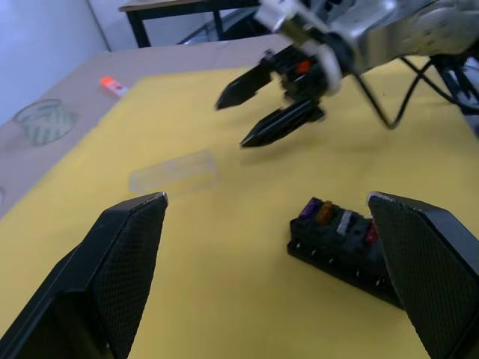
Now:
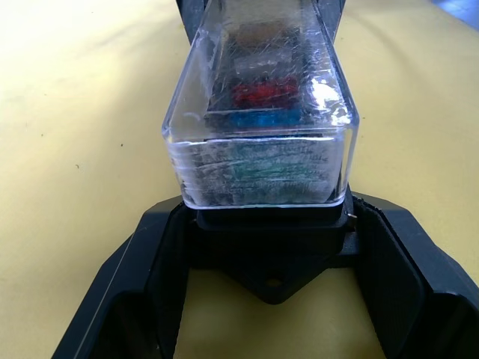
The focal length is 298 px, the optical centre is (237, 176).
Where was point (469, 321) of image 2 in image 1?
on the gripper
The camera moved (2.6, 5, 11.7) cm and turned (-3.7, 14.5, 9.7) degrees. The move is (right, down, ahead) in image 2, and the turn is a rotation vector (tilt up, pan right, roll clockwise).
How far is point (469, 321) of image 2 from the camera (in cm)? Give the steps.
Same point in image 1: it moves with the camera, so can't triangulate
Estimated depth: about 5.3 cm
